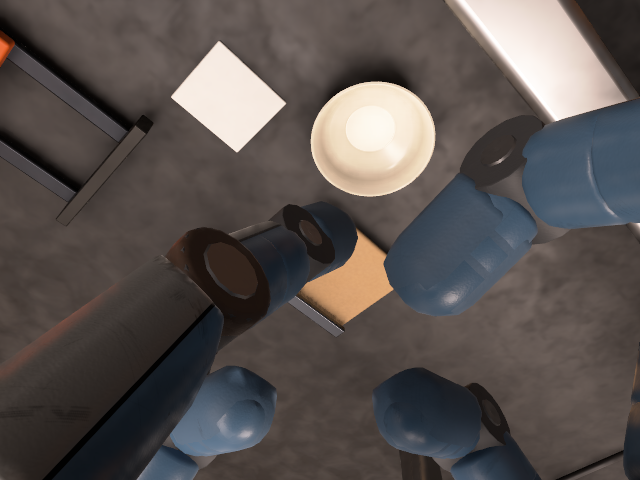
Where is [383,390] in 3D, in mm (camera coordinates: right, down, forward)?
(17, 40, 142)

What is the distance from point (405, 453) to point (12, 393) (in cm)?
85.3

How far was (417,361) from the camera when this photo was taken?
0.873 m

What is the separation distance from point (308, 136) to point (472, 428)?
53.4cm

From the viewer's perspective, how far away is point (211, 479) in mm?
1081

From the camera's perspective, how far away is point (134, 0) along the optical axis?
1.832 feet

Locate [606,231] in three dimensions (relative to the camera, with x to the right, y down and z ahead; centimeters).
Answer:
(38.8, -1.2, 72.1)

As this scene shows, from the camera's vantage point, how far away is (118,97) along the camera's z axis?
0.619 metres

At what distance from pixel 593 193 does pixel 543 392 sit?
3.054 feet

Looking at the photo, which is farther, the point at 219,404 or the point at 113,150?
the point at 113,150

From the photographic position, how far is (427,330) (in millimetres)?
832

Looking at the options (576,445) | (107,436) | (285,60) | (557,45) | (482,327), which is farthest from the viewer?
(576,445)

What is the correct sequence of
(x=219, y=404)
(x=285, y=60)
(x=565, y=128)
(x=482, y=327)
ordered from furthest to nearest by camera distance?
1. (x=482, y=327)
2. (x=285, y=60)
3. (x=219, y=404)
4. (x=565, y=128)

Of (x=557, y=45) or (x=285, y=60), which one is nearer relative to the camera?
(x=557, y=45)

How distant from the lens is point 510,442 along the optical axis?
0.153m

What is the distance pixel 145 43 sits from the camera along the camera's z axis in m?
0.584

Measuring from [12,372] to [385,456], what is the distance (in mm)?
1059

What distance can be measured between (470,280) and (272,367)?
811 millimetres

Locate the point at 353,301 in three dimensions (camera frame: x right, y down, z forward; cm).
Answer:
(4.8, 8.8, 76.6)

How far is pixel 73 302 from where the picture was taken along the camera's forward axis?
805 millimetres

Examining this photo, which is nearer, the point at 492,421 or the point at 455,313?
the point at 455,313

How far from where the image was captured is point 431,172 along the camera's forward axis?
67.2 cm

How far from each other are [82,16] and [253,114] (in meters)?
0.206
